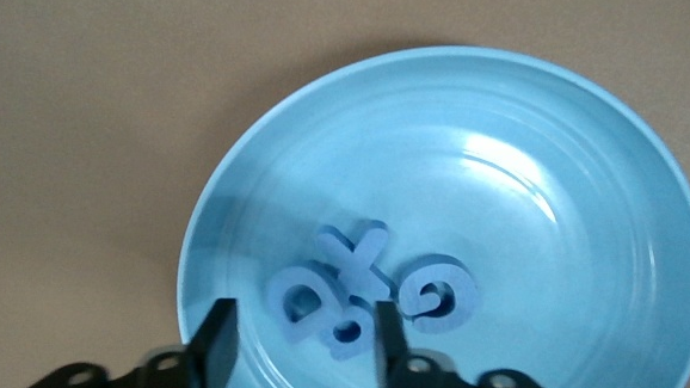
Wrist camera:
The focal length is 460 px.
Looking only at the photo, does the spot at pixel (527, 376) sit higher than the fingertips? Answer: no
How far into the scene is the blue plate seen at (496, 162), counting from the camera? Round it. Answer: 7 in
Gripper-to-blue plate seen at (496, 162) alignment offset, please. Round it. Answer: right 3 in / up 2 in
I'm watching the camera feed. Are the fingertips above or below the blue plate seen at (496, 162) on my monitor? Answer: below
